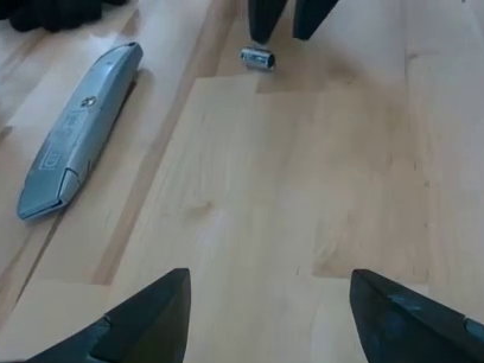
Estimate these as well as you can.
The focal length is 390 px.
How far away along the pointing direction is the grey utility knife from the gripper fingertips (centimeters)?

12.0 cm

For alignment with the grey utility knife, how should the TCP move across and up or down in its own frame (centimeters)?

10.1 cm left and 2.4 cm up

